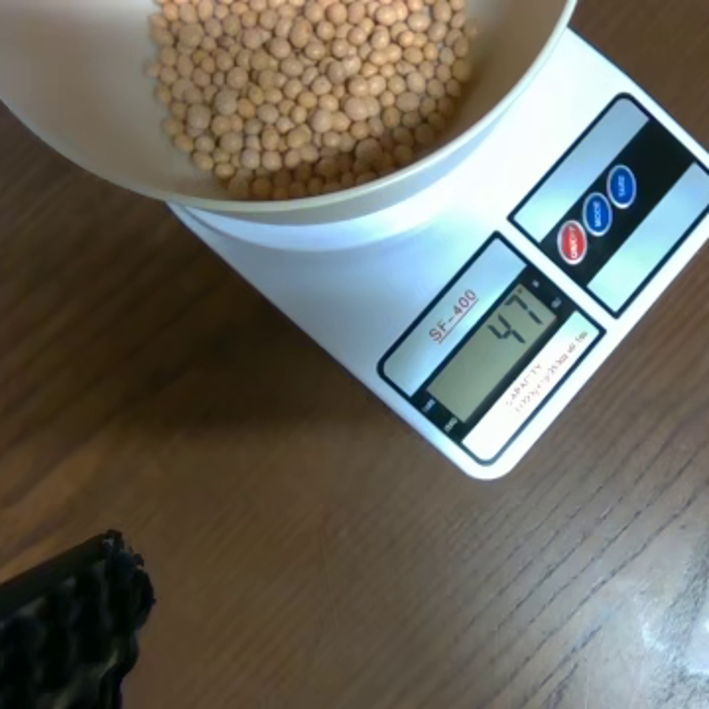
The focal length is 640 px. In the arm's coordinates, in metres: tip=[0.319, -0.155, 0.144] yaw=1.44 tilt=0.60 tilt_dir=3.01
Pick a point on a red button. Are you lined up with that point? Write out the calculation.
Red button: at (574, 245)
Where the gripper would land if lowered vertically: (448, 498)
Gap right in the image ~ 0.047 m
Gap up in the image ~ 0.095 m
Image right, in the arm's axes = (cos(yaw), sin(yaw)) = (cos(1.44), sin(1.44)) = (0.130, 0.991)
Image up, in the arm's axes = (-sin(yaw), cos(yaw)) = (-0.991, 0.130)
Move = gap right * image right + gap up * image up = 0.047 * (0.130, 0.991) + 0.095 * (-0.991, 0.130) = (-0.088, 0.059) m
Goal = tip + move = (0.319, -0.155) + (-0.088, 0.059) = (0.231, -0.096) m
Length of the move = sqrt((-0.088)**2 + 0.059**2) = 0.106 m
Lined up (within 0.02 m)? 0.106 >= 0.02, so no
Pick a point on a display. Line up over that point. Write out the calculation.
Display: at (520, 318)
Where the gripper would land if lowered vertically: (448, 498)
Gap right in the image ~ 0.026 m
Gap up in the image ~ 0.067 m
Image right, in the arm's axes = (cos(yaw), sin(yaw)) = (cos(1.44), sin(1.44)) = (0.130, 0.991)
Image up, in the arm's axes = (-sin(yaw), cos(yaw)) = (-0.991, 0.130)
Move = gap right * image right + gap up * image up = 0.026 * (0.130, 0.991) + 0.067 * (-0.991, 0.130) = (-0.063, 0.034) m
Goal = tip + move = (0.319, -0.155) + (-0.063, 0.034) = (0.256, -0.121) m
Length of the move = sqrt((-0.063)**2 + 0.034**2) = 0.072 m
Lined up already (within 0.02 m)? 0.072 >= 0.02, so no
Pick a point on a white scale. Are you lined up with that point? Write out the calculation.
White scale: at (473, 314)
Where the gripper would land if lowered vertically: (448, 498)
Gap right in the image ~ 0.009 m
Gap up in the image ~ 0.068 m
Image right, in the arm's axes = (cos(yaw), sin(yaw)) = (cos(1.44), sin(1.44)) = (0.130, 0.991)
Image up, in the arm's axes = (-sin(yaw), cos(yaw)) = (-0.991, 0.130)
Move = gap right * image right + gap up * image up = 0.009 * (0.130, 0.991) + 0.068 * (-0.991, 0.130) = (-0.066, 0.018) m
Goal = tip + move = (0.319, -0.155) + (-0.066, 0.018) = (0.253, -0.137) m
Length of the move = sqrt((-0.066)**2 + 0.018**2) = 0.068 m
Lined up (within 0.02 m)? 0.068 >= 0.02, so no
